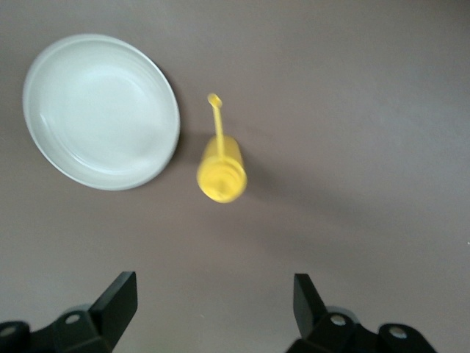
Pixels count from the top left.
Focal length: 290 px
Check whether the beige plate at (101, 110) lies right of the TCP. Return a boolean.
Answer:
False
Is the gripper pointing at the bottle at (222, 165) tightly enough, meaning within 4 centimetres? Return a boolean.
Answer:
False
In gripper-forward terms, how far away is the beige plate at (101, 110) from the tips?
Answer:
24 centimetres
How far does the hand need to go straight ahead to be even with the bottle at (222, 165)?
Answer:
12 centimetres
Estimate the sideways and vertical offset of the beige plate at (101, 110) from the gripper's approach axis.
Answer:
17 centimetres left / 13 centimetres up
